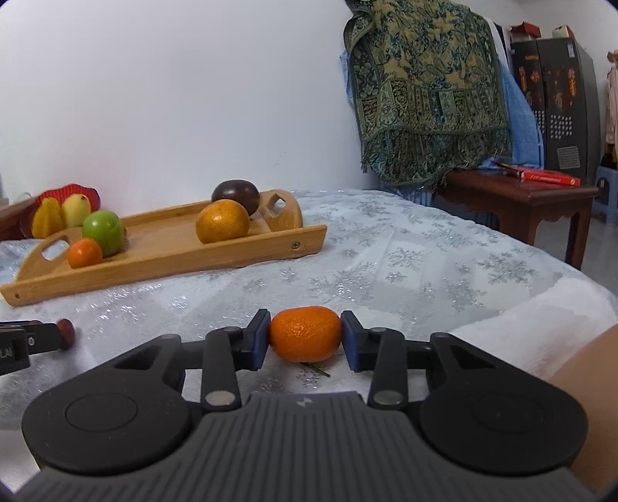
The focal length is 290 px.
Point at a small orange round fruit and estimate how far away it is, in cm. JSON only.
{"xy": [303, 333], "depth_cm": 11.3}
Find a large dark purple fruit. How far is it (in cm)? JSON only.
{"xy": [239, 190], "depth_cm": 35.2}
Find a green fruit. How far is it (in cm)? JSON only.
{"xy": [101, 225], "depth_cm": 27.7}
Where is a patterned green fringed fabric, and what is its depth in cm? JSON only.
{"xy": [425, 70], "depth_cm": 66.1}
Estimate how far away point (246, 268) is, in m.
0.248
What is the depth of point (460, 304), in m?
0.190
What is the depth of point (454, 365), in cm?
6.8
